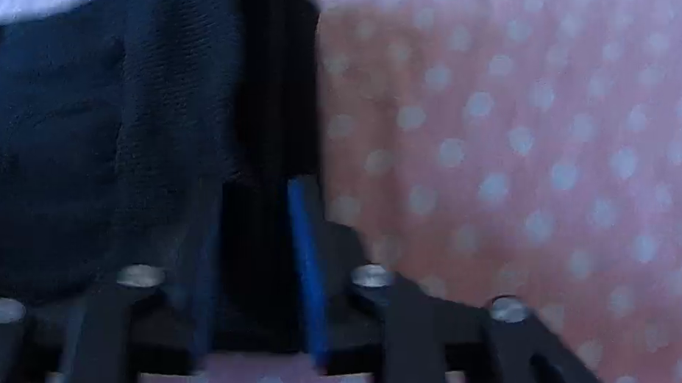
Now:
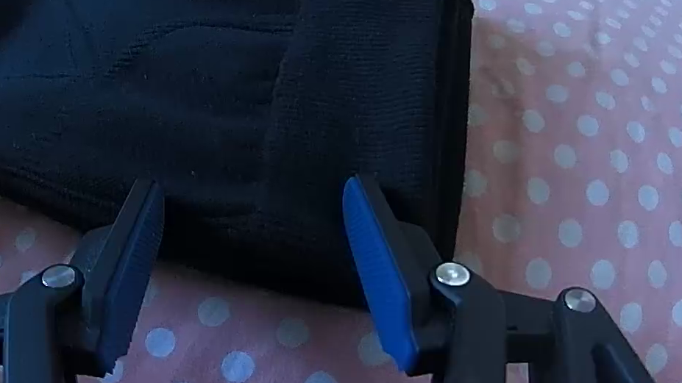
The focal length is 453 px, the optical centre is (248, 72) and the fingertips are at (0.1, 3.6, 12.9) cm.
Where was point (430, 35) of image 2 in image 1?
[231, 70]
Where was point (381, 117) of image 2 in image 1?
[206, 170]
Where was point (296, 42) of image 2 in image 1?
[127, 110]
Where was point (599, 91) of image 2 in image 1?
[494, 55]
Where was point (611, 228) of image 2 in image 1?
[517, 224]
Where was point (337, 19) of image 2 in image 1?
[153, 77]
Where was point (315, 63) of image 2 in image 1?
[144, 129]
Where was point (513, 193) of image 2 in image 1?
[393, 210]
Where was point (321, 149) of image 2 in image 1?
[163, 217]
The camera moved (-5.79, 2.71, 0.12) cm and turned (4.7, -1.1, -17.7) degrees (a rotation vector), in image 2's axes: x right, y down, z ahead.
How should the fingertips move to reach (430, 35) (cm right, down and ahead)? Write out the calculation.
Match in image 1: (231, 70)
Lens distortion: small
Without the rotation = (231, 70) rotated by (-4.7, 1.1, 17.7) degrees = (235, 103)
Disparity in x = 235 − 430 = -195 px
Pixels from centre = 235 − 248 = -13 px
Depth = (focal length × move right − pixels from centre × move ahead) / disparity = (453 × (-5.79) − (-13) × 0.12) / (-195) = (-2622.87 − (-1.56)) / (-195) = -2621.31 / (-195) = 13.4 cm
Right of the camera ≈ 5.7 cm
Down from the camera ≈ -1.1 cm
Offset = (right, down, depth) − fingertips = (5.7, -1.1, 13.4) − (0.1, 3.6, 12.9) = (5.6, -4.7, 0.5) cm
Would the fingertips close on that exact spot? no
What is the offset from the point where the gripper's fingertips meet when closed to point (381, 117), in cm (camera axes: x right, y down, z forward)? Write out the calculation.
Match in image 1: (206, 170)
Lens distortion: small
Without the rotation = (206, 170) rotated by (-4.7, 1.1, 17.7) degrees = (180, 192)
Disparity in x = 180 − 381 = -201 px
Pixels from centre = 180 − 248 = -68 px
Depth = (focal length × move right − pixels from centre × move ahead) / disparity = (453 × (-5.79) − (-68) × 0.12) / (-201) = (-2622.87 − (-8.16)) / (-201) = -2614.71 / (-201) = 13.0 cm
Right of the camera = (x − centre x) × depth / focal length = (381 − 248) × 13.0 / 453 = 3.8 cm
Down from the camera = (y − centre y) × depth / focal length = (117 − 72) × 13.0 / 453 = 1.3 cm
Offset = (right, down, depth) − fingertips = (3.8, 1.3, 13.0) − (0.1, 3.6, 12.9) = (3.7, -2.3, 0.1) cm
Would the fingertips close on that exact spot? no
